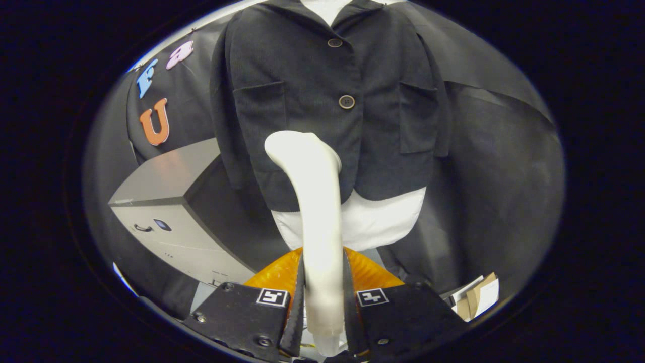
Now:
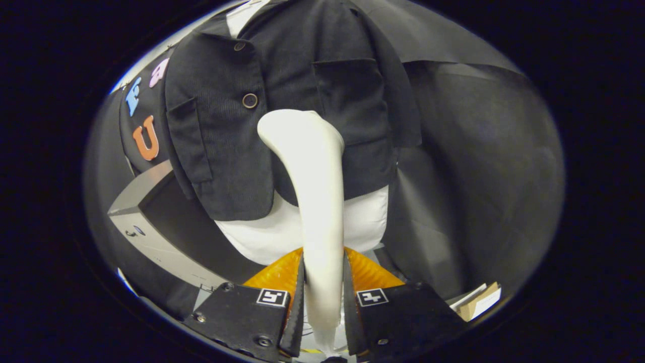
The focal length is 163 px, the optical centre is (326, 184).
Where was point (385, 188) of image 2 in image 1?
[424, 188]
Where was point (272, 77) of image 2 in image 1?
[367, 85]
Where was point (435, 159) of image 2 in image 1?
[446, 165]
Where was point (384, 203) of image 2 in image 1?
[421, 199]
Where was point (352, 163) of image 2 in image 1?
[411, 166]
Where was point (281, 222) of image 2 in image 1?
[345, 212]
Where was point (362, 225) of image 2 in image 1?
[402, 217]
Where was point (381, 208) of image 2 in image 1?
[419, 203]
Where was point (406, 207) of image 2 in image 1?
hidden
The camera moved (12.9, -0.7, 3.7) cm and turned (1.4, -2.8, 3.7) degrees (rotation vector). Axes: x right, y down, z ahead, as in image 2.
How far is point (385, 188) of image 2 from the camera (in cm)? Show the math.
Match in image 1: (424, 188)
Lens distortion: too large to triangulate
Depth by eye ≈ 25.7 cm
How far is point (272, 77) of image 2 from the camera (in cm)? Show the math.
Match in image 1: (367, 85)
Lens distortion: too large to triangulate
Depth by eye ≈ 15.7 cm
